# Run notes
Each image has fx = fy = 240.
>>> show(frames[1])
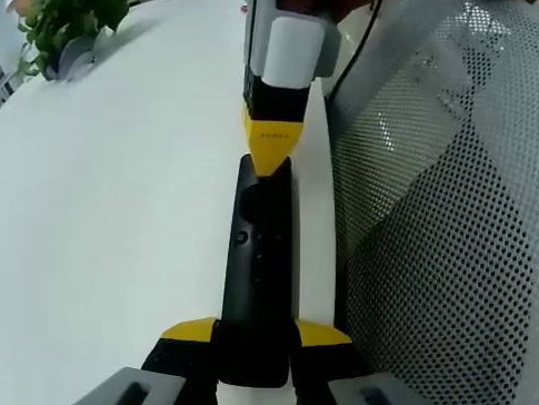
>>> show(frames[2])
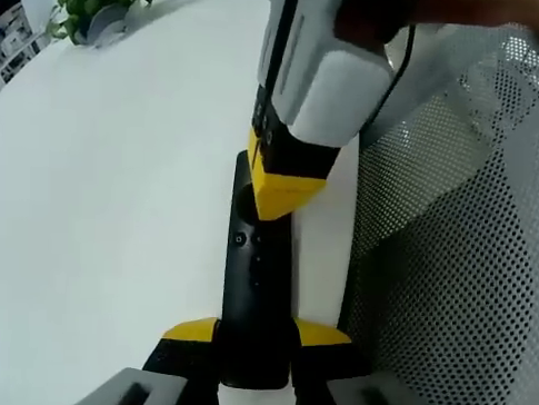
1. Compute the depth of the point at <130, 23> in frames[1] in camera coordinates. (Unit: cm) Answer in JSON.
{"estimate_cm": 53.3}
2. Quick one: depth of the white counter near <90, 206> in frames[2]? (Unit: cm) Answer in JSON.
{"estimate_cm": 15.4}
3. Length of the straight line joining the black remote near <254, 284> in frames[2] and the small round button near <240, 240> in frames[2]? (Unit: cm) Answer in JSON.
{"estimate_cm": 2.6}
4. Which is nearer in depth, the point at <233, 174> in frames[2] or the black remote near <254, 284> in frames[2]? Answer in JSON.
{"estimate": "black remote near <254, 284> in frames[2]"}
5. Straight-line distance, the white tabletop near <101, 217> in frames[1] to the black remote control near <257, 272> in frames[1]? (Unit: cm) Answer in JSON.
{"estimate_cm": 13.8}
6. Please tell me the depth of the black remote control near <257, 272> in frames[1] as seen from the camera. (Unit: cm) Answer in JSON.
{"estimate_cm": 12.6}
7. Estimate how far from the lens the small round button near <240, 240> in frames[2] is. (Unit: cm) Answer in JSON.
{"estimate_cm": 13.0}
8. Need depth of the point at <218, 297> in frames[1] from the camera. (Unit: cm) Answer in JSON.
{"estimate_cm": 13.3}
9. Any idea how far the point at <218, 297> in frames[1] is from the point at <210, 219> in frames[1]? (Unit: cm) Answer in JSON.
{"estimate_cm": 5.6}
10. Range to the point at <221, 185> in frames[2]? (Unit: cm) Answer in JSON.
{"estimate_cm": 16.8}
